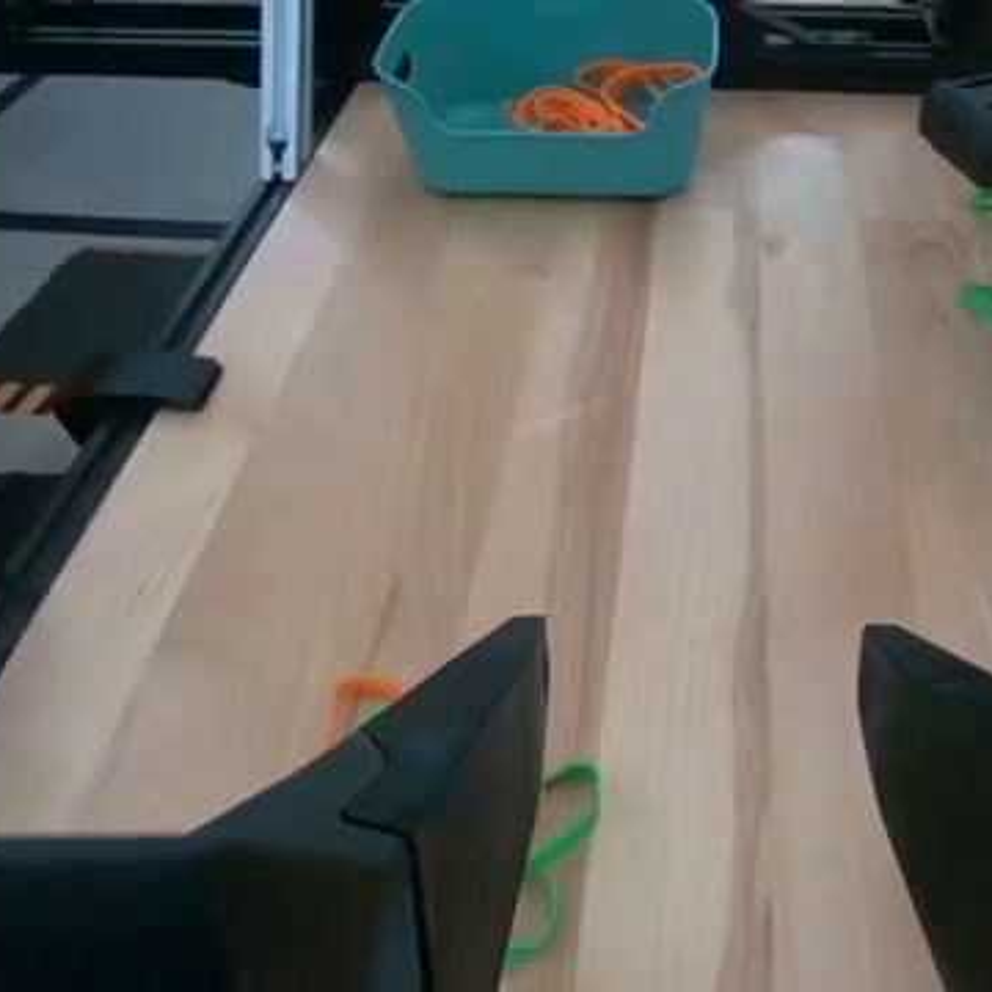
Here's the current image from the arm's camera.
Input: wrist cam: the teal basket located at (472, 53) above or below the jaws' center line, how far
Report lengths in centimeters.
Output: up 11.1 cm
Input: Where does the teal basket sit laterally compared with the fingertips (centimeters)?
Output: left 9.2 cm
Input: How far in front of the tool tip does the teal basket sit along the approach axis, ignoring sideways offset (centimeters)?
Output: 41.7 cm
